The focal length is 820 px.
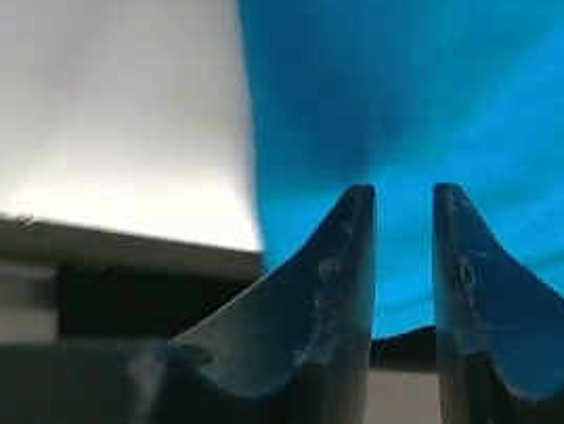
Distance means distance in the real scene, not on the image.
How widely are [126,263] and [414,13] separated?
0.244 ft

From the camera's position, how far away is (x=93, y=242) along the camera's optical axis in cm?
15.7

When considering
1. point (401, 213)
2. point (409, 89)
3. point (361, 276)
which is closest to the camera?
point (361, 276)

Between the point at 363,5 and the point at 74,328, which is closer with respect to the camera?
the point at 363,5

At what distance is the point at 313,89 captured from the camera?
0.13 m

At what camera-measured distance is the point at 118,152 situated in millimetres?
140

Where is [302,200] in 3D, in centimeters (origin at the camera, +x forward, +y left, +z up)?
(15.4, -0.4, 0.2)

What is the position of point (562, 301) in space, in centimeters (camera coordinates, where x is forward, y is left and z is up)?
(9.1, -3.2, -1.0)

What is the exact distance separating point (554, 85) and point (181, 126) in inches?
2.58

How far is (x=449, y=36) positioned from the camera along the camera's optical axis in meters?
0.13

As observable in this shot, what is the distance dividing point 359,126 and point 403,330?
0.07m

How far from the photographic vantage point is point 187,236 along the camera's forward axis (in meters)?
0.16

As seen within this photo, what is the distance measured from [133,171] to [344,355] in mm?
70

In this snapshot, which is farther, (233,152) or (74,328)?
(74,328)

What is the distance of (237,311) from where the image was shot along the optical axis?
93 millimetres

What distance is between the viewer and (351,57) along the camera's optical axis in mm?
129

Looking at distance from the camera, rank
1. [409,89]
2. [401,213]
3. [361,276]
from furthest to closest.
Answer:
[401,213], [409,89], [361,276]

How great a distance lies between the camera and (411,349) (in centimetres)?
21.7

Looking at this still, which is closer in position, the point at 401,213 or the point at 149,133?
the point at 149,133

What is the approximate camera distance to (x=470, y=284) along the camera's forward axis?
0.10 m

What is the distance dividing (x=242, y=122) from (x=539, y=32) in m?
0.05

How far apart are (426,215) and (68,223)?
0.220ft

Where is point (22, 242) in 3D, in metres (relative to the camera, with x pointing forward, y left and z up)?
(0.154, 0.045, -0.005)
